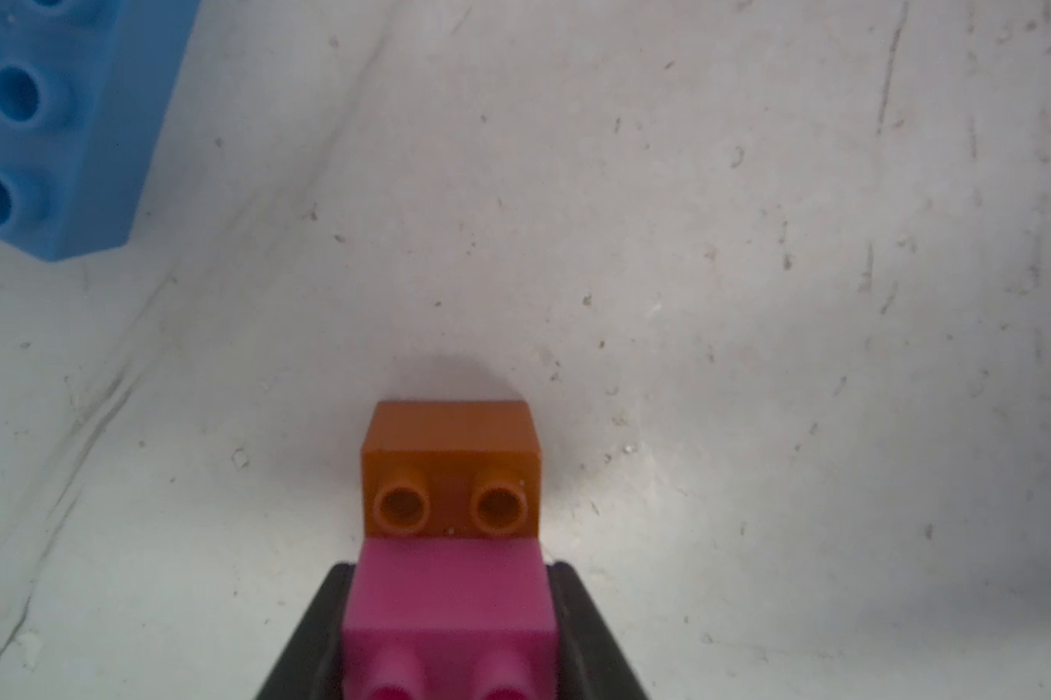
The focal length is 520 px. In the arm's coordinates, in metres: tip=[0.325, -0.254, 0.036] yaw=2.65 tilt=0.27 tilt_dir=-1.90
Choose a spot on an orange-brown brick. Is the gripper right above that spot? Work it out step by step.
Orange-brown brick: pixel (452, 476)
Spot straight below the gripper: (457, 594)
Gap right in the picture ~ -0.001 m
Gap up in the picture ~ 0.022 m
Picture right, in the arm's axes = (cos(yaw), sin(yaw)) = (cos(2.65), sin(2.65)) = (-0.882, 0.472)
Picture up, in the arm's axes = (-sin(yaw), cos(yaw)) = (-0.472, -0.882)
Move = gap right * picture right + gap up * picture up = -0.001 * (-0.882, 0.472) + 0.022 * (-0.472, -0.882) = (-0.010, -0.020) m
New position = tip + move = (0.325, -0.254) + (-0.010, -0.020) = (0.315, -0.274) m
Length of the move = sqrt((-0.010)**2 + (-0.020)**2) = 0.022 m
Lined up (within 0.02 m)? 0.022 >= 0.02, so no
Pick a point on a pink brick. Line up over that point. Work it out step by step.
Pink brick: pixel (449, 616)
Spot straight below the gripper: (457, 594)
Gap right in the picture ~ -0.001 m
Gap up in the picture ~ 0.010 m (as if seen from straight overhead; perspective puts the point's pixel below the landing spot)
Picture right, in the arm's axes = (cos(yaw), sin(yaw)) = (cos(2.65), sin(2.65)) = (-0.882, 0.472)
Picture up, in the arm's axes = (-sin(yaw), cos(yaw)) = (-0.472, -0.882)
Move = gap right * picture right + gap up * picture up = -0.001 * (-0.882, 0.472) + 0.010 * (-0.472, -0.882) = (-0.004, -0.009) m
New position = tip + move = (0.325, -0.254) + (-0.004, -0.009) = (0.321, -0.263) m
Length of the move = sqrt((-0.004)**2 + (-0.009)**2) = 0.010 m
Lined up to begin with (within 0.02 m)? 0.010 < 0.02, so yes
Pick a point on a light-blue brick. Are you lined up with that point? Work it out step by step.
Light-blue brick: pixel (36, 49)
Spot straight below the gripper: (457, 594)
Gap right in the picture ~ -0.063 m
Gap up in the picture ~ 0.088 m
Picture right, in the arm's axes = (cos(yaw), sin(yaw)) = (cos(2.65), sin(2.65)) = (-0.882, 0.472)
Picture up, in the arm's axes = (-sin(yaw), cos(yaw)) = (-0.472, -0.882)
Move = gap right * picture right + gap up * picture up = -0.063 * (-0.882, 0.472) + 0.088 * (-0.472, -0.882) = (0.014, -0.107) m
New position = tip + move = (0.325, -0.254) + (0.014, -0.107) = (0.339, -0.361) m
Length of the move = sqrt(0.014**2 + (-0.107)**2) = 0.108 m
Lined up (within 0.02 m)? 0.108 >= 0.02, so no
